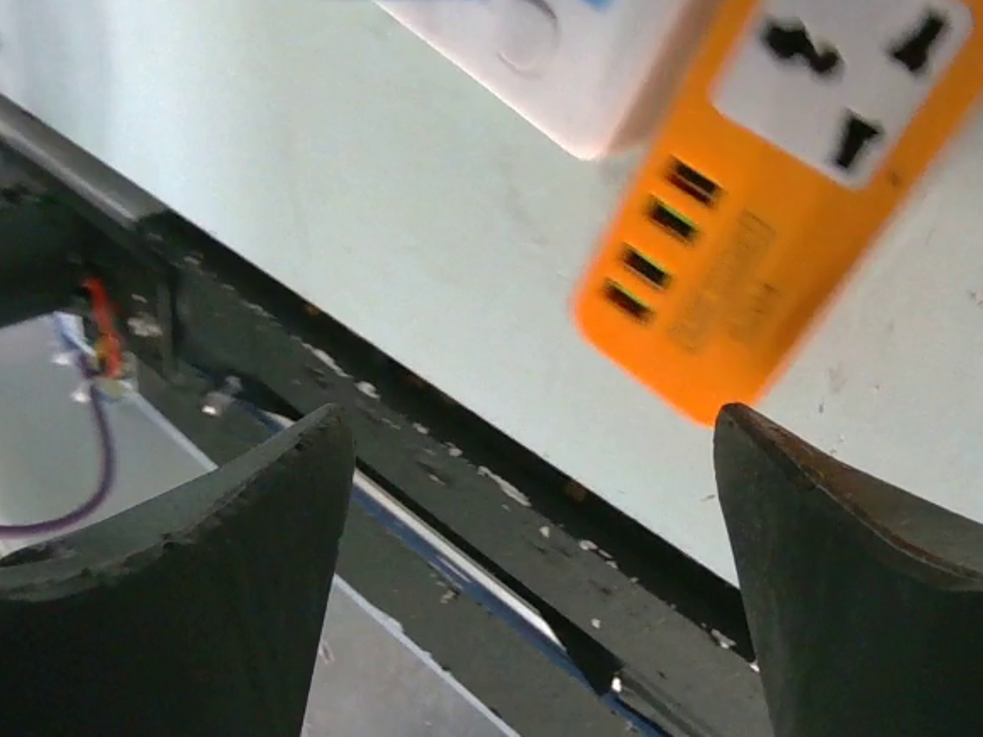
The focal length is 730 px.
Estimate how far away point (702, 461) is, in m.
0.22
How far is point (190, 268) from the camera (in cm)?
35.6
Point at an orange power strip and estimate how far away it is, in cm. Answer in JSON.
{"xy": [875, 21], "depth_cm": 12.9}
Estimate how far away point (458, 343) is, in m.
0.27
